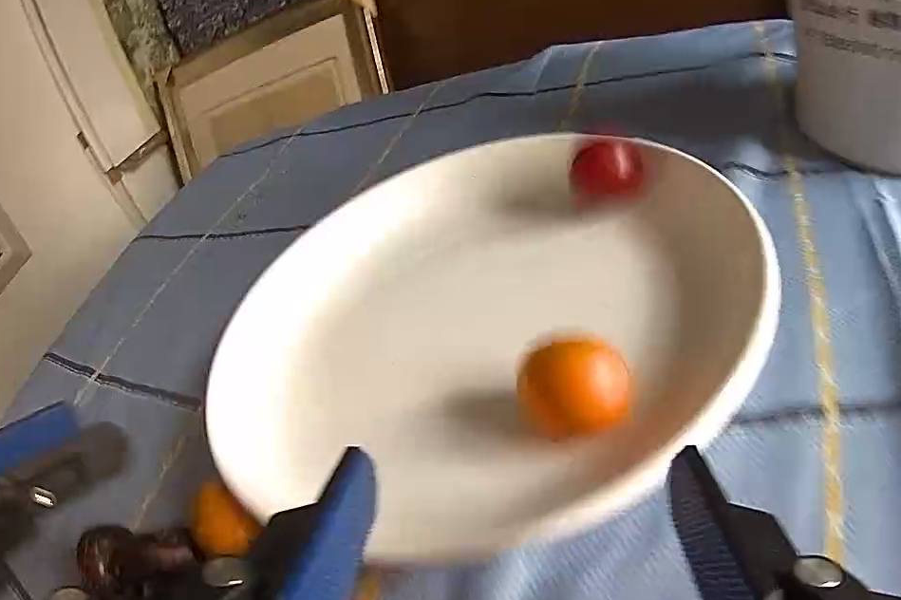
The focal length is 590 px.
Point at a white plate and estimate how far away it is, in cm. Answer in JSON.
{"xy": [386, 332], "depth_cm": 28.6}
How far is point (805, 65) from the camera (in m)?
0.29
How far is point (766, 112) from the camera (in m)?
0.35
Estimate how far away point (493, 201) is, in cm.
33.8
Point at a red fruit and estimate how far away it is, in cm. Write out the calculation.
Position in the image: (608, 165)
Edge pixels: (570, 171), (643, 165)
Size in pixels = √((643 − 570)² + (171 − 165)²) = 73 px
Real size ≈ 3.8 cm
Distance = focal length × real size ÷ size in pixels = 590 × 3.8 ÷ 73 = 30.7 cm
